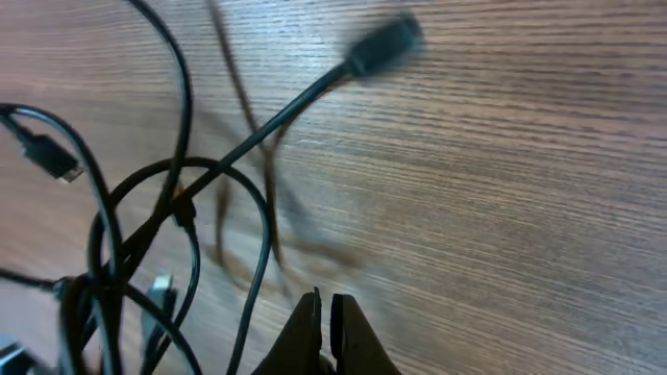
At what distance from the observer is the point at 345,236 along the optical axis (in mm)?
185

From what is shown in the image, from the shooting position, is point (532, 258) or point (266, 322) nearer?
point (532, 258)

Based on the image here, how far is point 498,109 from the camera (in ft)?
0.437

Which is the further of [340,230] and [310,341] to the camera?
[340,230]

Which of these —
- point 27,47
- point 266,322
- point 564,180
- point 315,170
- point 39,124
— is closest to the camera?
point 564,180

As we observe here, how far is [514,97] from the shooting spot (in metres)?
0.129

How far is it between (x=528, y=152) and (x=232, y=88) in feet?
0.496

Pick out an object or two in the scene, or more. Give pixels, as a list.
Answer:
- cable [262, 263]

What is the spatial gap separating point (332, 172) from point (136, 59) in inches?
6.12

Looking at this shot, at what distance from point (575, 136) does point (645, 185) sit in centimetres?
2.8

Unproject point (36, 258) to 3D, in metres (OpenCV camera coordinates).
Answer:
(-0.347, 0.086, 0.396)

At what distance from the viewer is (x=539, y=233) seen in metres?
0.139

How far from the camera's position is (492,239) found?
0.149 meters

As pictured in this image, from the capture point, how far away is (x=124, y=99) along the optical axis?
23.7cm

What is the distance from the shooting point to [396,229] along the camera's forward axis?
0.555ft

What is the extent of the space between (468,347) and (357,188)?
9.8cm

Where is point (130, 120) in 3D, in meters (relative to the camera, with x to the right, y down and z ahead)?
(-0.143, -0.048, 0.240)

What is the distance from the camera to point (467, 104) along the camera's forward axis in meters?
0.138
